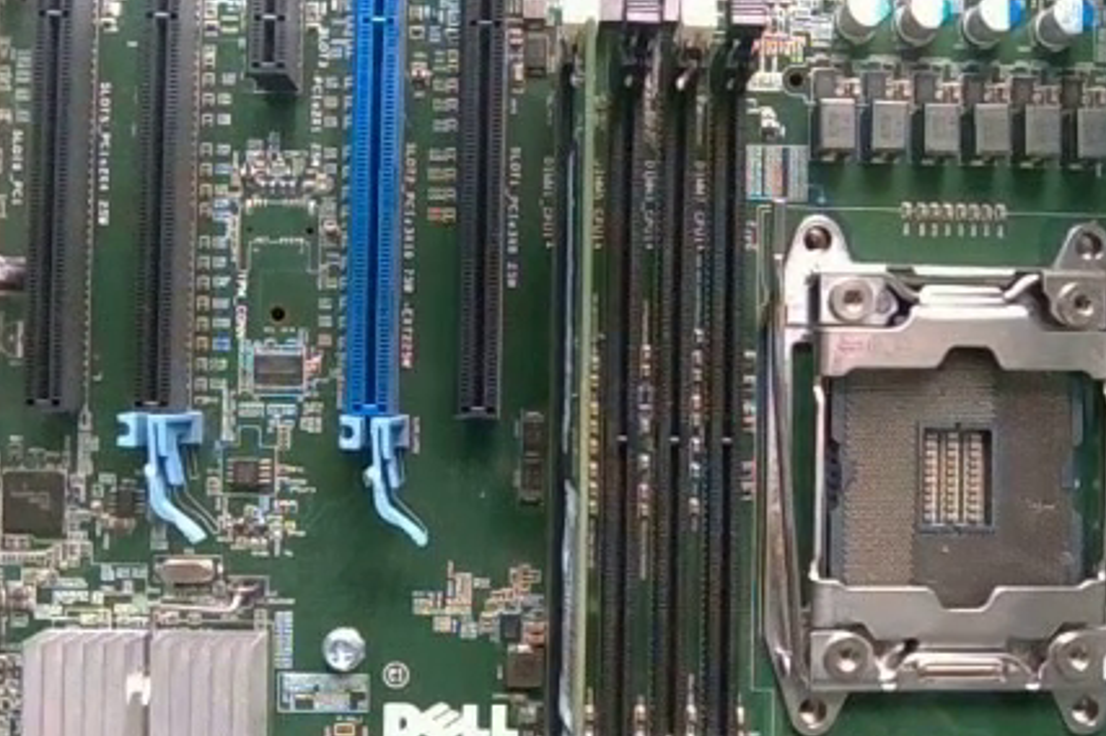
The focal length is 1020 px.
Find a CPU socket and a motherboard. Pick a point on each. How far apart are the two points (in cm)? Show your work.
CPU socket: pixel (954, 457), depth ≈ 20.4 cm
Motherboard: pixel (472, 263), depth ≈ 19.9 cm
Difference in the image plane ≈ 10.3 cm
Depth difference = 20.4 − 19.9 = 0.5 cm
Total distance = √(difference in the image plane² + depth difference²) = √(10.3² + 0.5²) = 10.3 cm
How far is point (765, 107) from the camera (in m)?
0.206
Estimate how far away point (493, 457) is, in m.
0.203
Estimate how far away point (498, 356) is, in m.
0.199
